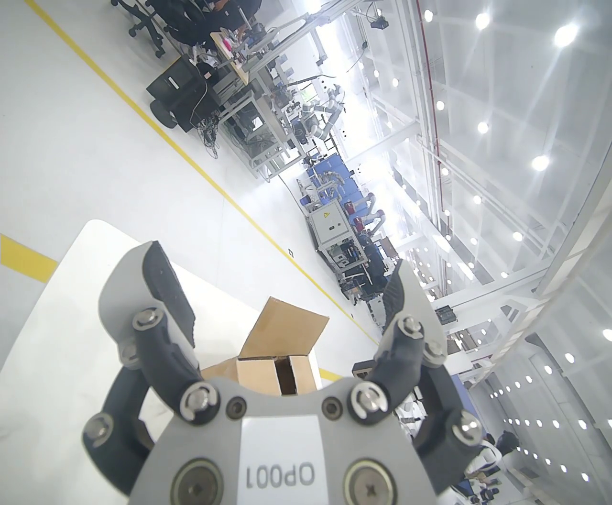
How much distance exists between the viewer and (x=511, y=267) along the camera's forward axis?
5.755 m

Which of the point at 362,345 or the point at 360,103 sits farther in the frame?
the point at 360,103

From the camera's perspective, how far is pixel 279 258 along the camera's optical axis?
2.976 m

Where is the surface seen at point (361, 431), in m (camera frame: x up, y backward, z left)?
(-0.045, -0.055, -0.018)

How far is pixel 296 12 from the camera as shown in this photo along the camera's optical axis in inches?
136.80

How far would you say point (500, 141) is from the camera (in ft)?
14.286

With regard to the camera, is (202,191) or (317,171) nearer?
(202,191)

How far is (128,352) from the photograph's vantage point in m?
0.074

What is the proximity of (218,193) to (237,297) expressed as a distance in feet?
3.567

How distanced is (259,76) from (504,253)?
7.151m

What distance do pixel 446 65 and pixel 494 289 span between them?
556.2 cm

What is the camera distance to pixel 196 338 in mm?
532

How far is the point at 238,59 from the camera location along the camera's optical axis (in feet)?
8.144

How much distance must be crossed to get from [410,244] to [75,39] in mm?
8159

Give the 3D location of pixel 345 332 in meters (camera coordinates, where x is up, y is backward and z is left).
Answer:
(-1.550, -4.224, -1.017)

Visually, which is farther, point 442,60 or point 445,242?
point 445,242

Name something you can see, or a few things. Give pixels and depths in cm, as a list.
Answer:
- box (282,345): 47.8 cm

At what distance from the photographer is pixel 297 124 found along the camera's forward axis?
12.681 feet
